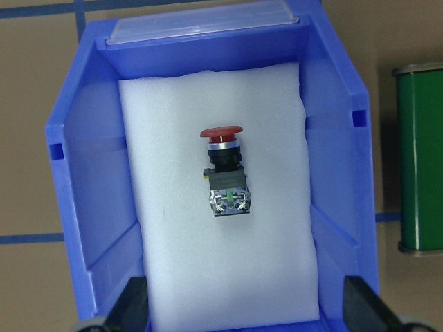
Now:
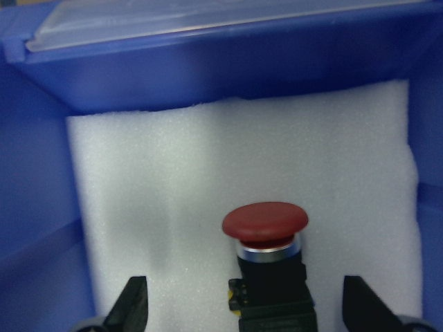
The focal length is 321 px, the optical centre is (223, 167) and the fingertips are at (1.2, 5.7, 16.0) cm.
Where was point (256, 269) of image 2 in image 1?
[216, 153]
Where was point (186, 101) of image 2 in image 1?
[182, 72]
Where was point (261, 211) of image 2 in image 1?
[220, 128]
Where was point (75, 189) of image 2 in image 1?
[122, 119]
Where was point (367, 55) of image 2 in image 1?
[272, 49]
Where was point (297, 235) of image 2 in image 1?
[237, 137]
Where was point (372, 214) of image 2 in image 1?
[281, 134]
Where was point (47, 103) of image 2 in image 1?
[110, 72]
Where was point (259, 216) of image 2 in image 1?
[219, 128]
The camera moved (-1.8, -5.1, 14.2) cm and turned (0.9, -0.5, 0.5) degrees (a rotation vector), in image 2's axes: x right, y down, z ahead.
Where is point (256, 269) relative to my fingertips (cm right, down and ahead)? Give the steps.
Same point in image 1: (216, 153)
Lens distortion: small
Corrected for the turn = (216, 153) rotated by (-0.9, 0.5, -0.5) degrees = (219, 158)
Parallax in y = 158 − 269 = -111 px
Pixels from centre = 158 − 167 = -9 px
Depth = (focal length × move down − pixels from centre × move ahead) / parallax = (321 × (-5.1) − (-9) × 14.2) / (-111) = (-1637.1 − (-127.8)) / (-111) = -1509.3 / (-111) = 13.6 cm
Right of the camera = (x − centre x) × depth / focal length = (256 − 223) × 13.6 / 321 = 1.4 cm
Down from the camera = (y − centre y) × depth / focal length = (269 − 167) × 13.6 / 321 = 4.3 cm
Offset = (right, down, depth) − fingertips = (1.4, 4.3, 13.6) − (1.2, 5.7, 16.0) = (0.2, -1.4, -2.4) cm
Would the fingertips close on that exact spot? maybe
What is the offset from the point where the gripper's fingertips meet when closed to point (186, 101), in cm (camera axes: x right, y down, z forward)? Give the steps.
Same point in image 1: (182, 72)
Lens distortion: small
Corrected for the turn = (182, 72) rotated by (-0.9, 0.5, -0.5) degrees = (184, 78)
Parallax in y = 78 − 101 = -23 px
Pixels from centre = 78 − 167 = -89 px
Depth = (focal length × move down − pixels from centre × move ahead) / parallax = (321 × (-5.1) − (-89) × 14.2) / (-23) = (-1637.1 − (-1263.8)) / (-23) = -373.3 / (-23) = 16.2 cm
Right of the camera = (x − centre x) × depth / focal length = (186 − 223) × 16.2 / 321 = -1.9 cm
Down from the camera = (y − centre y) × depth / focal length = (101 − 167) × 16.2 / 321 = -3.3 cm
Offset = (right, down, depth) − fingertips = (-1.9, -3.3, 16.2) − (1.2, 5.7, 16.0) = (-3.1, -9.0, 0.2) cm
Would the fingertips close on that exact spot? no
